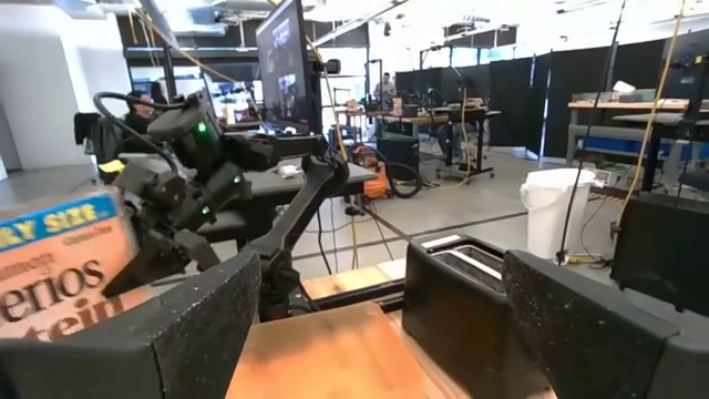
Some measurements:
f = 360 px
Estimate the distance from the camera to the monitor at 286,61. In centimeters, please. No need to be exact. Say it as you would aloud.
One hundred three centimetres.

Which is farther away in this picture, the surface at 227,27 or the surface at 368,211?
The surface at 227,27.

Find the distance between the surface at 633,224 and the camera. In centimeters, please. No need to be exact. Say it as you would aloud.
One hundred eighty-five centimetres.

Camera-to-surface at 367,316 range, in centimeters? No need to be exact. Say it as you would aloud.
Fifty-nine centimetres.

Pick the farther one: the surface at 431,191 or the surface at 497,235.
The surface at 431,191.

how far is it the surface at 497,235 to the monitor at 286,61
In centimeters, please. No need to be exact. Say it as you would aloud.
Two hundred fifty-two centimetres.

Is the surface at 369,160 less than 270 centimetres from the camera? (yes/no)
No.

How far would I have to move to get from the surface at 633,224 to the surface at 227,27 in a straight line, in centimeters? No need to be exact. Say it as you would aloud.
Five hundred nine centimetres.

